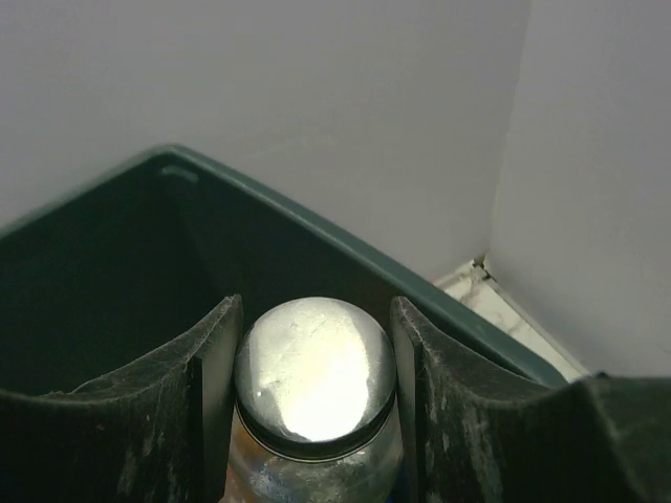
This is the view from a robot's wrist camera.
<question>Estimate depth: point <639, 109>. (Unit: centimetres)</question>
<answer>Around 33.6 centimetres.</answer>
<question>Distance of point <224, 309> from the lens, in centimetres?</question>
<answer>Point <224, 309> sits about 13.0 centimetres away.</answer>
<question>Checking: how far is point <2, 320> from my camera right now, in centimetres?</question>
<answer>It's 27.2 centimetres away.</answer>
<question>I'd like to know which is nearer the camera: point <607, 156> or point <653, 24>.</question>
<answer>Point <653, 24> sits closer.</answer>
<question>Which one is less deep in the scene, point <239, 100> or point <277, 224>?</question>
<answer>Pretty sure it's point <277, 224>.</answer>
